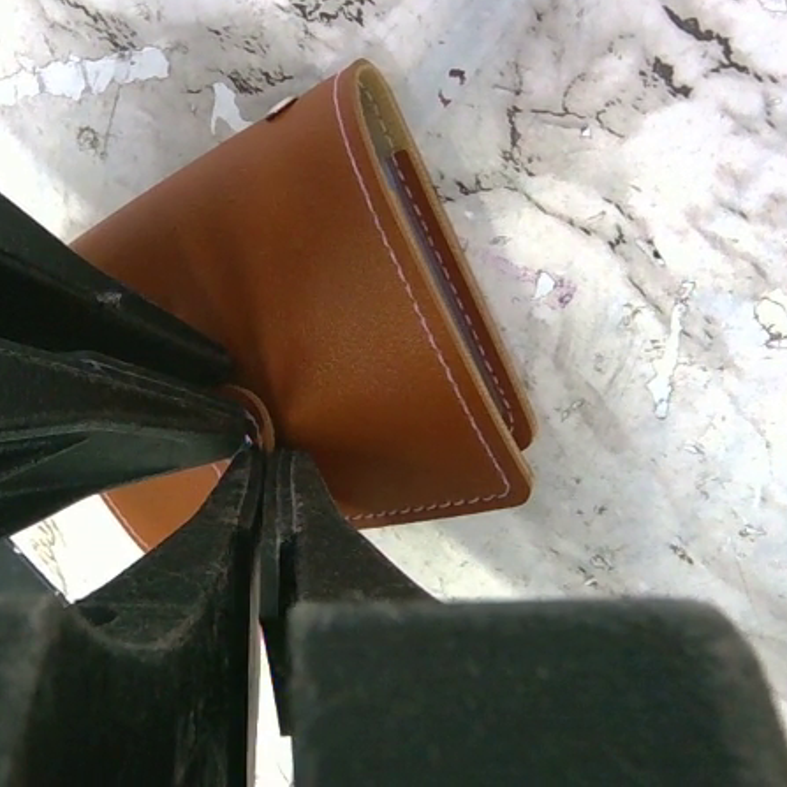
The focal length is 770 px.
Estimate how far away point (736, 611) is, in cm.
13.3
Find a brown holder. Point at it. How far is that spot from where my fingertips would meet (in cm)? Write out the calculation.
Where the fingertips would meet: at (273, 464), depth: about 14.9 cm
Brown holder: at (289, 245), depth: about 12.9 cm
Ahead = object depth - fingertip depth = 12.9 - 14.9 = -2.0 cm
Right of the fingertips: about 0.4 cm
Down from the fingertips: about -3.9 cm
Total distance = sqrt(ahead^2 + right^2 + down^2) = sqrt((-2.0)^2 + 0.4^2 + (-3.9)^2) = 4.4 cm
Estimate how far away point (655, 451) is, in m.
0.129
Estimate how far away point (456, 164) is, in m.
0.126
